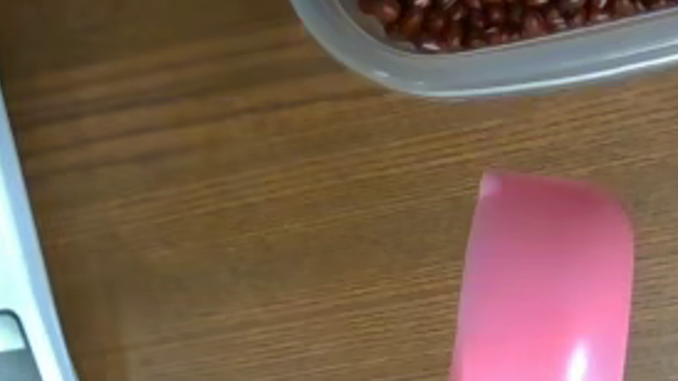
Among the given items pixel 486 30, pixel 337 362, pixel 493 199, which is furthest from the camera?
pixel 337 362

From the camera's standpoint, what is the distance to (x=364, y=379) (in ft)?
0.962

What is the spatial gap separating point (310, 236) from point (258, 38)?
2.81 inches

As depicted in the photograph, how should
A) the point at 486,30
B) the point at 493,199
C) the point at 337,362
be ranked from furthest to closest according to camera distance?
the point at 337,362
the point at 486,30
the point at 493,199

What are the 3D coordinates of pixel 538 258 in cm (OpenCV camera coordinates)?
(2.6, 0.9, 10.3)

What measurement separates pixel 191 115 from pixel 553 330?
21.7 centimetres

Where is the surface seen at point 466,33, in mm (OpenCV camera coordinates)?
(36, -44, 223)

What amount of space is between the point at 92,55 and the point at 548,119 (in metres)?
0.164

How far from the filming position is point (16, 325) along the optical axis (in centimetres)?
30.1

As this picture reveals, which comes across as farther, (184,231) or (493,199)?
(184,231)

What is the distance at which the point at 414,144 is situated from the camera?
0.914 ft

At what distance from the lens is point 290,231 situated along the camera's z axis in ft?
0.964

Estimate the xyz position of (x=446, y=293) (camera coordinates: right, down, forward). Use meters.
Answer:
(0.039, 0.036, 0.282)

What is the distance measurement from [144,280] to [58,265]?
3.5 cm

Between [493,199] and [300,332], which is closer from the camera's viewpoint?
[493,199]

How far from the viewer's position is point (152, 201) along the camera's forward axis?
306 millimetres

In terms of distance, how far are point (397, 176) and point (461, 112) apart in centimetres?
3.2

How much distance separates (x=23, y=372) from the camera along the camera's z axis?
0.306 m

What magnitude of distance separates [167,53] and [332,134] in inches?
2.60

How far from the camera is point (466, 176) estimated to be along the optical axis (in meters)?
0.275

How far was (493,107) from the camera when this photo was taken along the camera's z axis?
27.0cm

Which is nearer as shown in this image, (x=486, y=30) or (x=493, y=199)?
(x=493, y=199)

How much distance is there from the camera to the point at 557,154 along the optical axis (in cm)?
26.6
